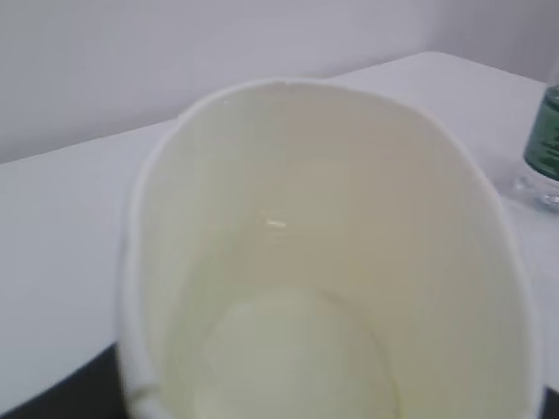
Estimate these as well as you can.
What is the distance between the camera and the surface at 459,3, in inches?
~27.9 inches
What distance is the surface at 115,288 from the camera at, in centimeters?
~29.0 centimeters
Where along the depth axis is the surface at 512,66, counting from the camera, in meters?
~0.900 meters
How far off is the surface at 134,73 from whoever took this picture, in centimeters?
~44.9 centimeters
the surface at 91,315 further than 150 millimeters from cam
yes
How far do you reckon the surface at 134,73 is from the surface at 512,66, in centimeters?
~75.2 centimeters
